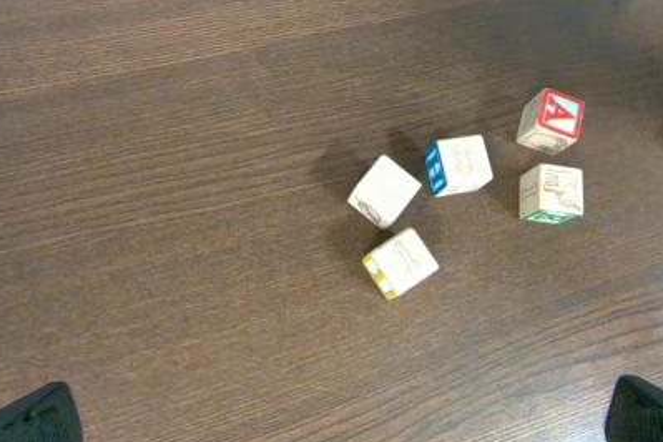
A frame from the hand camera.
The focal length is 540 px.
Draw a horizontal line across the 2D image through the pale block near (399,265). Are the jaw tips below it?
yes
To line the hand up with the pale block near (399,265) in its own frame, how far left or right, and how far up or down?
1.2 inches to the right, then 3.6 inches down
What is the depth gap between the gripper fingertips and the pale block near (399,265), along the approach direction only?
7.9 inches
